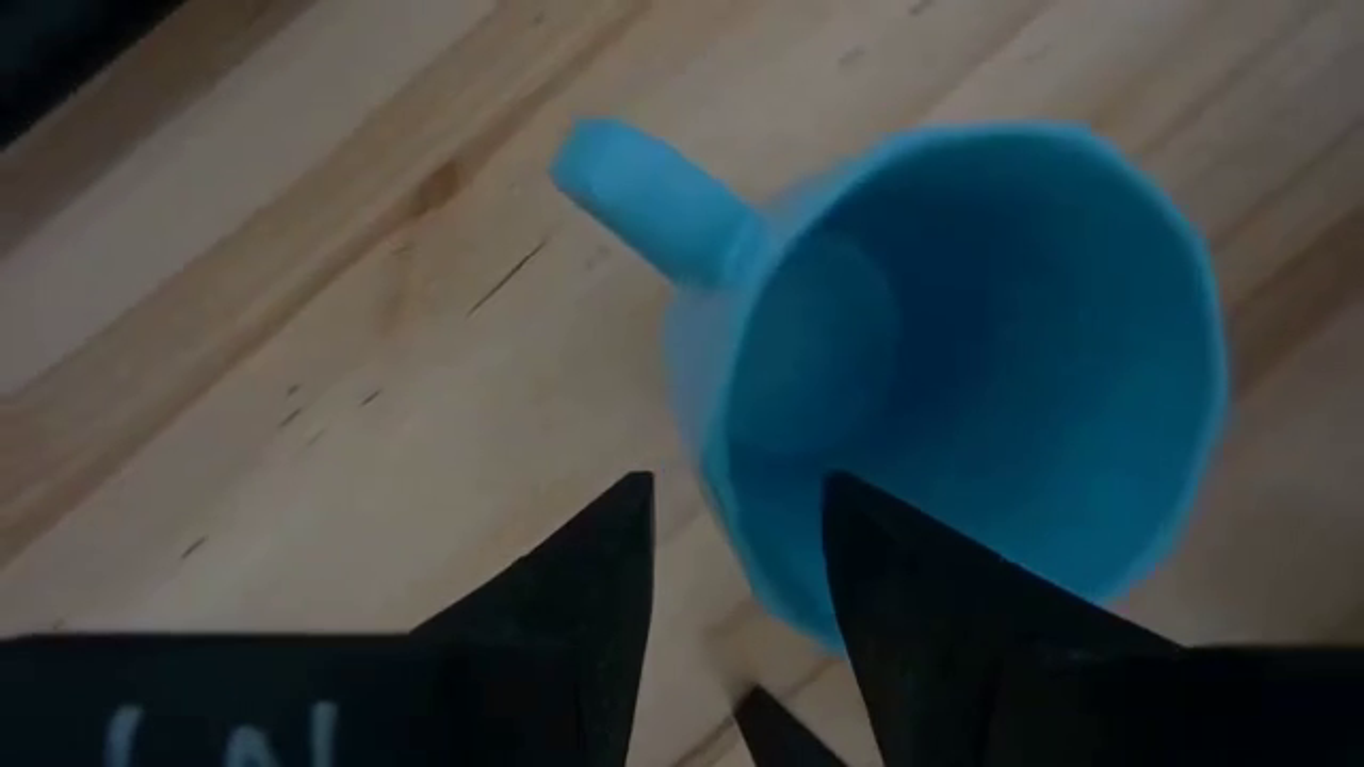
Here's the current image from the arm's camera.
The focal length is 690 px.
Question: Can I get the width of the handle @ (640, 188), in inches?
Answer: ~0.6 inches

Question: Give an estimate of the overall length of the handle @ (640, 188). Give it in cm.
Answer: ~3.3 centimeters

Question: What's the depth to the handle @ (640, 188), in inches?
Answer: ~4.0 inches

